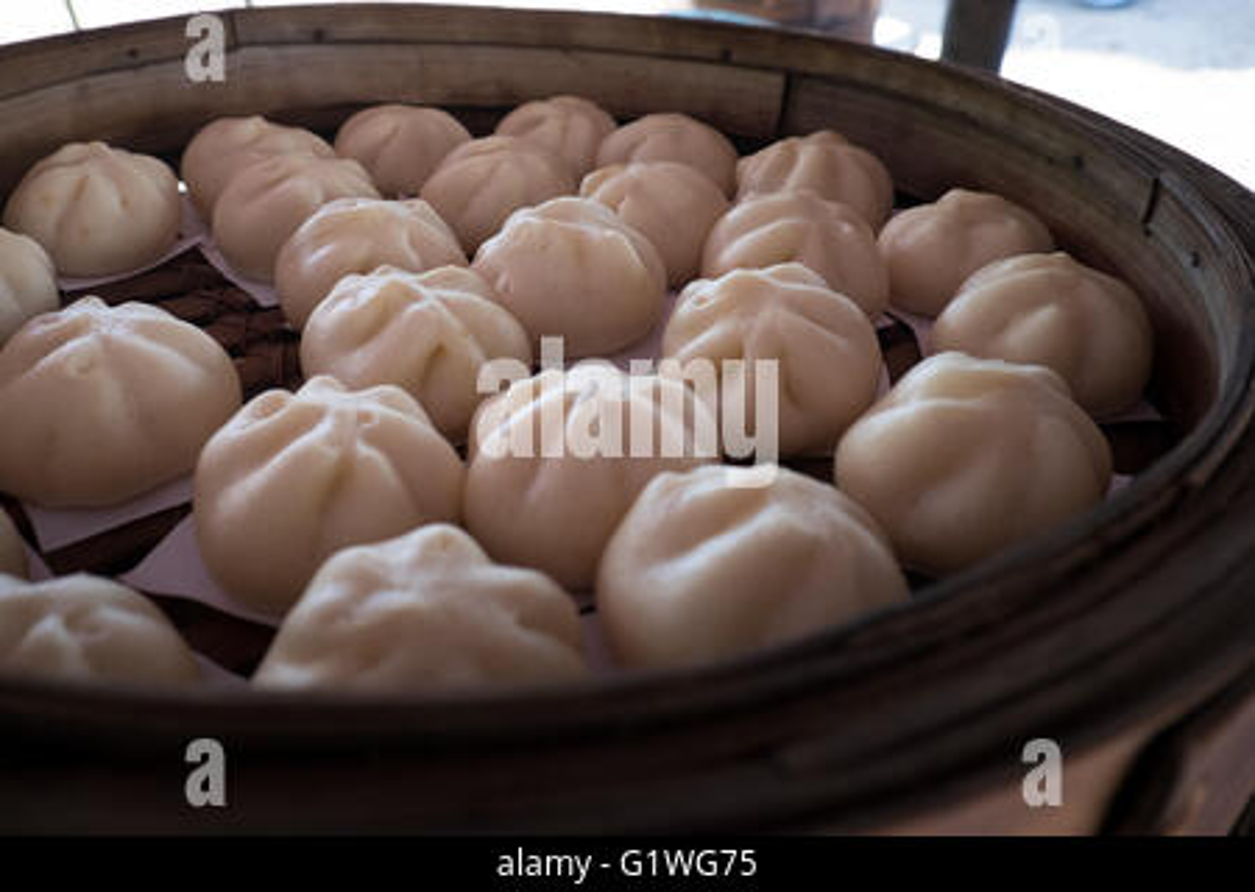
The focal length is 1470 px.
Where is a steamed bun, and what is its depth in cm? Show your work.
Position in the image: (425, 623)
Edge pixels: (280, 628), (578, 617)
Size in the image = sqrt((578 - 280)^2 + (628 - 617)^2) = 298 px
Actual size ≈ 7.0 cm
Depth = focal length * actual size / size in the image = 1470 * 7.0 / 298 = 34.5 cm
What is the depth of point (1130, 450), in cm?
45.8
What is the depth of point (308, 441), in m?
0.405
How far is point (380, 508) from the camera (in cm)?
40.2
